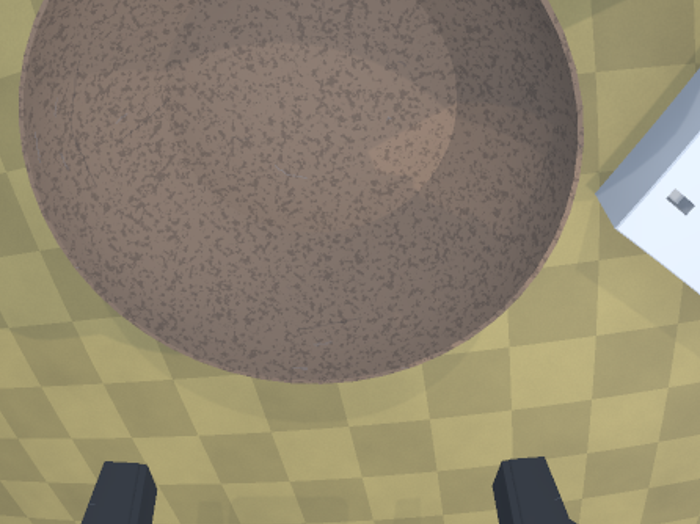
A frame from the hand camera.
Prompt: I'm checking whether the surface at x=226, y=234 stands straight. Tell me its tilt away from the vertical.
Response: roughly 45 deg

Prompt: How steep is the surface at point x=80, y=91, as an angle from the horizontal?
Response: roughly 60 deg

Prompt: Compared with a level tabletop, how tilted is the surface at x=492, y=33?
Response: roughly 52 deg

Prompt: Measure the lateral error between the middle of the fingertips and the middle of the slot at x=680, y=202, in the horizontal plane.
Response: roughly 9.6 centimeters

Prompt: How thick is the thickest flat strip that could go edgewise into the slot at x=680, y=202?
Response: roughly 0.4 centimeters

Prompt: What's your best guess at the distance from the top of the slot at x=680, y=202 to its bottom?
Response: roughly 0.7 centimeters

